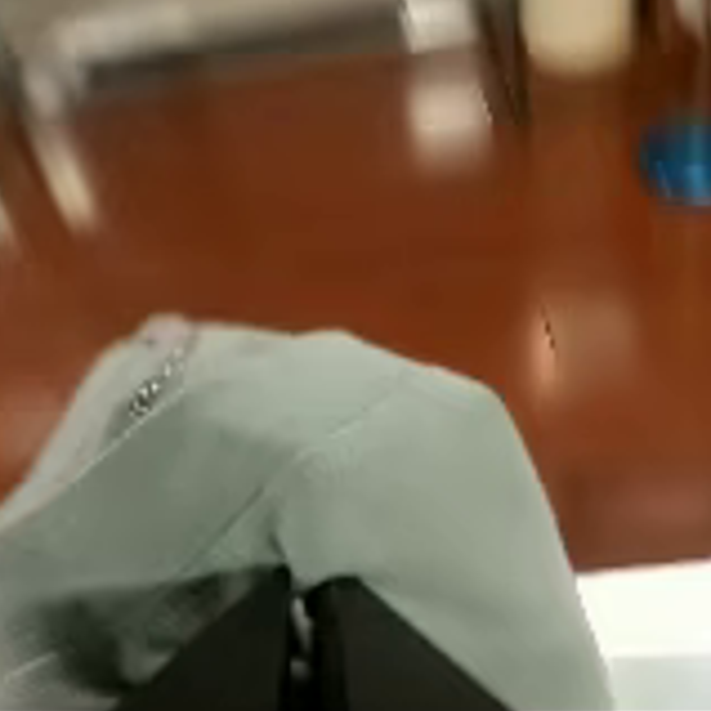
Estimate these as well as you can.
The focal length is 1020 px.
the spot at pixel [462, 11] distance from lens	280.6 centimeters
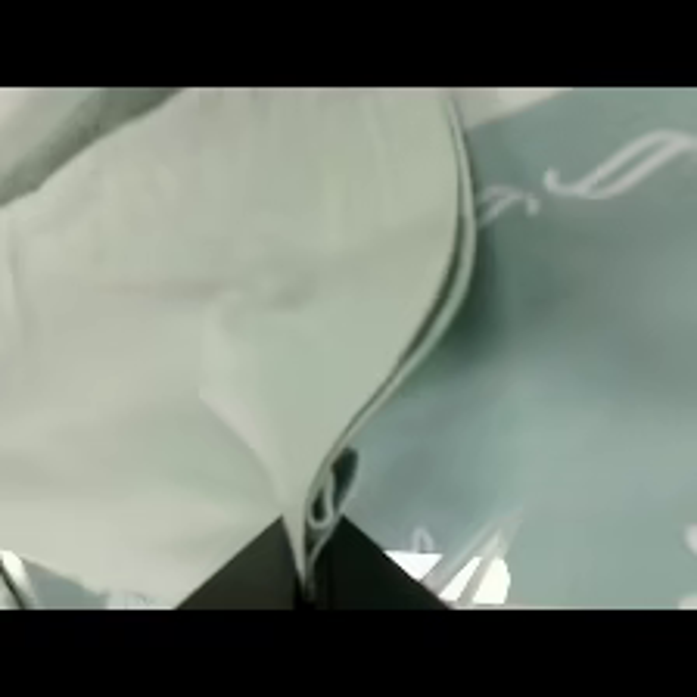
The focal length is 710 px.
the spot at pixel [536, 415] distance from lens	19.1 centimeters
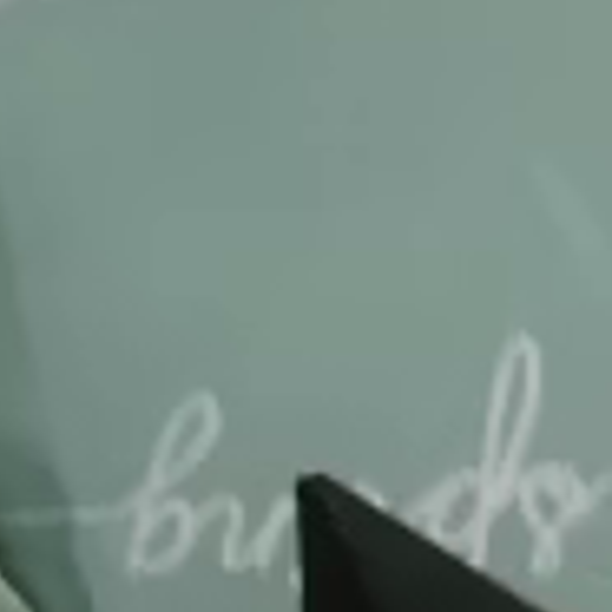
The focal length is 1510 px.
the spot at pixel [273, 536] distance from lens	30.6 centimeters
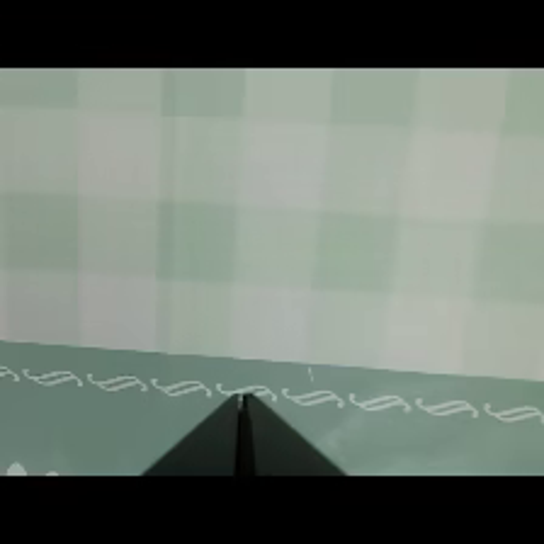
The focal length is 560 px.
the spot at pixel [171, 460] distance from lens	13.8 centimeters
